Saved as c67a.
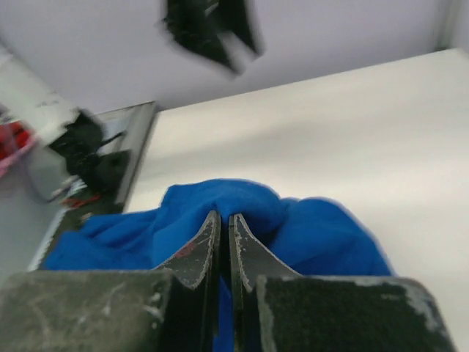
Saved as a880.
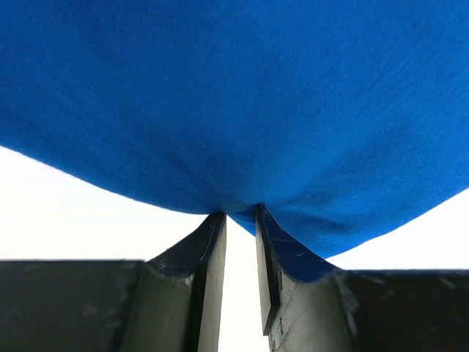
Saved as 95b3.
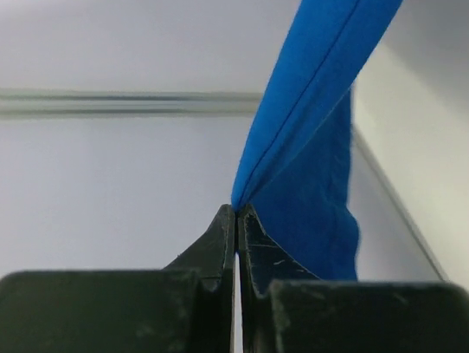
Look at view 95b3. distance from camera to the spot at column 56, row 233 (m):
0.404
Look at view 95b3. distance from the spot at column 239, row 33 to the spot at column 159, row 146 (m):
0.211
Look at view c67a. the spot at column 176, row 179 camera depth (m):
0.539
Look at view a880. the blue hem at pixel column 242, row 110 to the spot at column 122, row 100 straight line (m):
0.043
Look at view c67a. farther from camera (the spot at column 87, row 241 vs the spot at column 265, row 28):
spot at column 265, row 28
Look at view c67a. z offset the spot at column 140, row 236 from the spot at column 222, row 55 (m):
0.126
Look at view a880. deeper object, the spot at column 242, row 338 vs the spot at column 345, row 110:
spot at column 242, row 338
